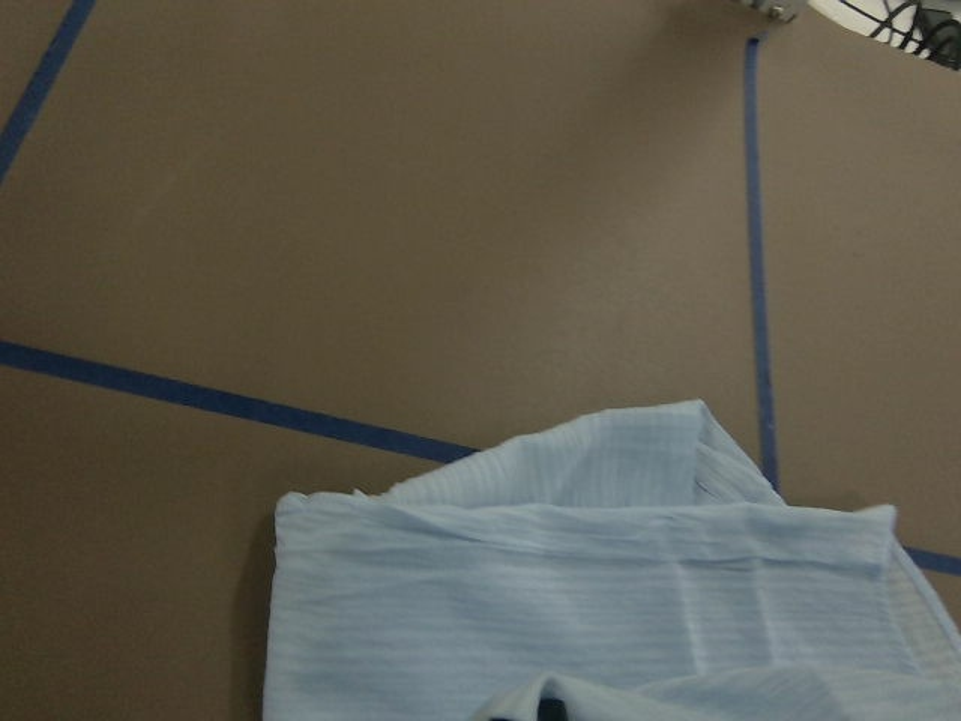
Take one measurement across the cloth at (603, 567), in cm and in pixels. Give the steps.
True span ≈ 12.3 cm
Edge pixels: (591, 415), (613, 689)
Span in pixels = √((613 - 591)² + (689 - 415)²) = 275 px
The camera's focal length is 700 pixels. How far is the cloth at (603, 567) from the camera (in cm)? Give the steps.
Depth = focal length × true span / span in pixels = 700 × 12.3 / 275 = 31.3 cm
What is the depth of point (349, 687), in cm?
27.3
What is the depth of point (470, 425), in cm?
33.4
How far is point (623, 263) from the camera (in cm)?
39.4
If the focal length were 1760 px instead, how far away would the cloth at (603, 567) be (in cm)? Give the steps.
Depth = focal length × true span / span in pixels = 1760 × 12.3 / 275 = 78.7 cm
